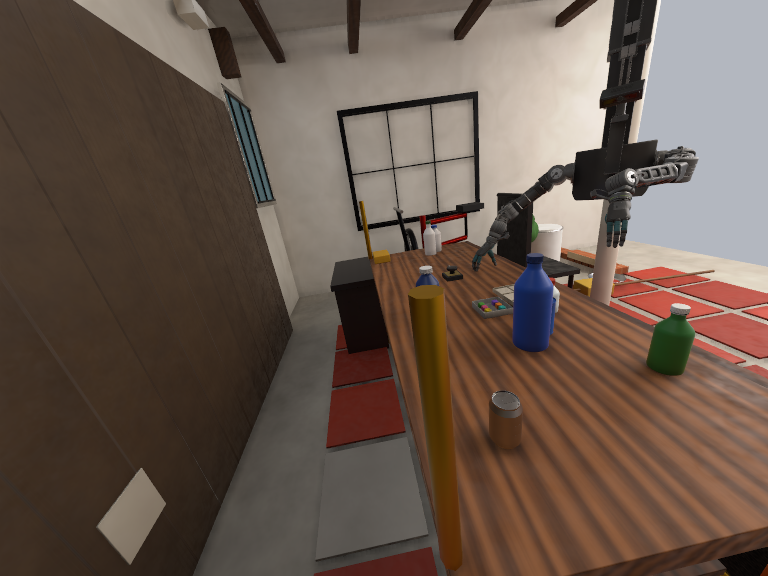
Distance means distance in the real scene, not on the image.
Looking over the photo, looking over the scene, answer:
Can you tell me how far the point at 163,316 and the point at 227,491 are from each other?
37.89 inches

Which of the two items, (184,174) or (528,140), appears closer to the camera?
(184,174)

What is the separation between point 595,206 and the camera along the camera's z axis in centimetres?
394.3

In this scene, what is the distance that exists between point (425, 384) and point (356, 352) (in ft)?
7.050

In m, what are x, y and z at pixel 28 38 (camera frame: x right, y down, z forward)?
(-1.099, -0.771, 0.840)

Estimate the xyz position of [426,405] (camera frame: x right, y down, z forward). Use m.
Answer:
(0.047, 0.130, 0.301)

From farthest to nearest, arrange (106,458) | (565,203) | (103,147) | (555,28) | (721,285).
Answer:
(565,203)
(555,28)
(721,285)
(103,147)
(106,458)

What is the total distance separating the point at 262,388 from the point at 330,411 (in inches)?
23.32

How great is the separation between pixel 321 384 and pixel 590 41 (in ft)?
15.837

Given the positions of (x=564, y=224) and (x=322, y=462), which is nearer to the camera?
(x=322, y=462)

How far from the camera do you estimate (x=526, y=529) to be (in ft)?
1.449

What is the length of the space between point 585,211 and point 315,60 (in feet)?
13.301

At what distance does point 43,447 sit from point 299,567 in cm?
95.5

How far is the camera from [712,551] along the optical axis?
410 millimetres

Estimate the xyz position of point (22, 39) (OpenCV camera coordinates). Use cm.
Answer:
(-109.4, -75.2, 82.3)

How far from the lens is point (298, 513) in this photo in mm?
1255

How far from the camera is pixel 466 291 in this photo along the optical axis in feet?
4.394

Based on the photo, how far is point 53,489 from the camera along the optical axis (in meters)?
0.709

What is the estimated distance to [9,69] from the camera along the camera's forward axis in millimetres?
776

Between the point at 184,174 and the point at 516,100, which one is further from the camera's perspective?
the point at 516,100

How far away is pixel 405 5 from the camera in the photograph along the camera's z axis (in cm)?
275.8

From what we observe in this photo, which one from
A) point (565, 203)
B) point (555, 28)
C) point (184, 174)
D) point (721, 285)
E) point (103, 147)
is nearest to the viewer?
point (103, 147)

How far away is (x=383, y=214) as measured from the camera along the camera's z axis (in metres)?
3.647
